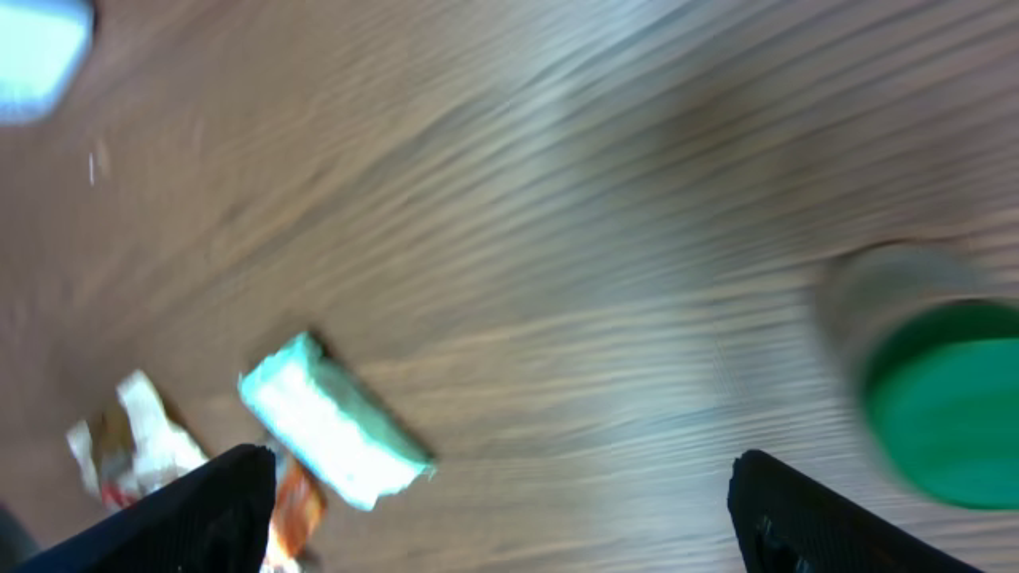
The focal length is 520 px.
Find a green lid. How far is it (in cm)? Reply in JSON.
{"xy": [943, 376], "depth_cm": 15.3}
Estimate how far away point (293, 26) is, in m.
0.251
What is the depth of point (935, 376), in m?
0.154
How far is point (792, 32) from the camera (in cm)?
19.7
